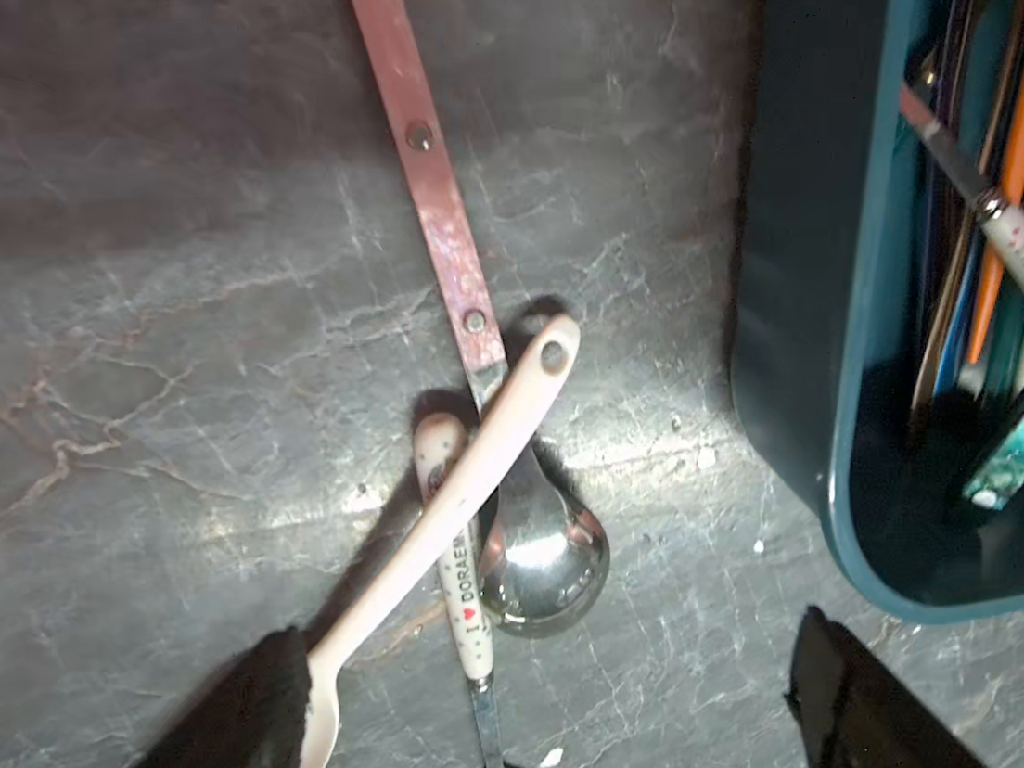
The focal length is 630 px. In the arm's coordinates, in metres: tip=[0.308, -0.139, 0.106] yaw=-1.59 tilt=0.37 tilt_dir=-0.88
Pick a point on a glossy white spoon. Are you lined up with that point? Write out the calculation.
Glossy white spoon: at (442, 512)
Where the gripper would land: (473, 436)
Gap right in the picture ~ -0.010 m
Gap up in the picture ~ -0.019 m
Picture right, in the arm's axes = (cos(yaw), sin(yaw)) = (cos(-1.59), sin(-1.59)) = (-0.019, -1.000)
Picture up, in the arm's axes = (-sin(yaw), cos(yaw)) = (1.000, -0.019)
Move = gap right * picture right + gap up * picture up = -0.010 * (-0.019, -1.000) + (-0.019) * (1.000, -0.019) = (-0.019, 0.010) m
Target = tip + move = (0.308, -0.139) + (-0.019, 0.010) = (0.289, -0.129) m
Length of the move = sqrt((-0.019)**2 + 0.010**2) = 0.021 m
Lined up (within 0.02 m)? 0.021 >= 0.02, so no
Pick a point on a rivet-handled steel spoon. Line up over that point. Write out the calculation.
Rivet-handled steel spoon: at (404, 136)
Where the gripper would land: (473, 436)
Gap right in the picture ~ -0.013 m
Gap up in the picture ~ 0.073 m
Picture right, in the arm's axes = (cos(yaw), sin(yaw)) = (cos(-1.59), sin(-1.59)) = (-0.019, -1.000)
Picture up, in the arm's axes = (-sin(yaw), cos(yaw)) = (1.000, -0.019)
Move = gap right * picture right + gap up * picture up = -0.013 * (-0.019, -1.000) + 0.073 * (1.000, -0.019) = (0.073, 0.012) m
Target = tip + move = (0.308, -0.139) + (0.073, 0.012) = (0.381, -0.127) m
Length of the move = sqrt(0.073**2 + 0.012**2) = 0.074 m
Lined up to begin with (within 0.02 m)? 0.074 >= 0.02, so no
